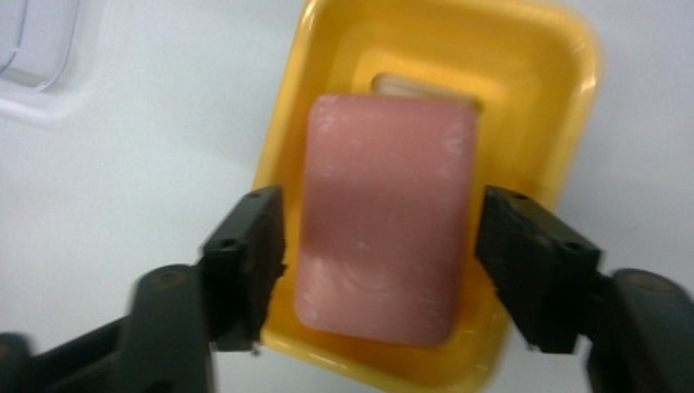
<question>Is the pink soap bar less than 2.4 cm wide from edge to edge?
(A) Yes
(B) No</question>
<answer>(B)</answer>
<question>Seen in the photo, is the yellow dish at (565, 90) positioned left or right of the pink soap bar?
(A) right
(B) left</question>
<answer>(A)</answer>
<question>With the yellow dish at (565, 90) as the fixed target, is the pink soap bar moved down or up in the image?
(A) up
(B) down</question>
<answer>(A)</answer>
